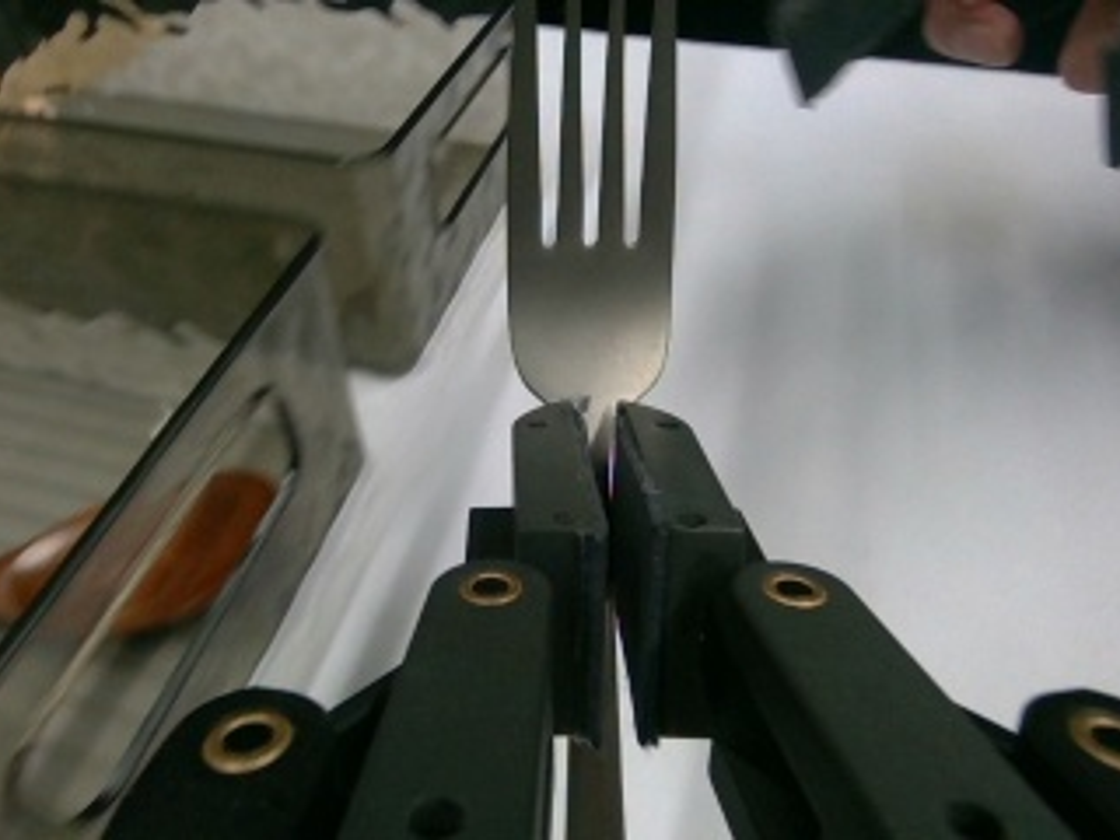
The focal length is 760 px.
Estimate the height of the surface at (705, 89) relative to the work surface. about 0.0 centimeters
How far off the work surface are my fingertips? about 8.4 centimeters
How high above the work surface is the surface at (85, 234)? about 6.1 centimeters
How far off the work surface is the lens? about 17.5 centimeters
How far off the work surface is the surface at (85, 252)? about 5.5 centimeters
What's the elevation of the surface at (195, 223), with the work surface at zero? about 7.1 centimeters
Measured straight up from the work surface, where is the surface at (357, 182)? about 6.9 centimeters
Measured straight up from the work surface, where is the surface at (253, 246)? about 6.7 centimeters
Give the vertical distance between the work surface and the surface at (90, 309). about 3.4 centimeters
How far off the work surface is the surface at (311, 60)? about 2.4 centimeters
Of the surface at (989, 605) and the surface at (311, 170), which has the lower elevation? the surface at (989, 605)
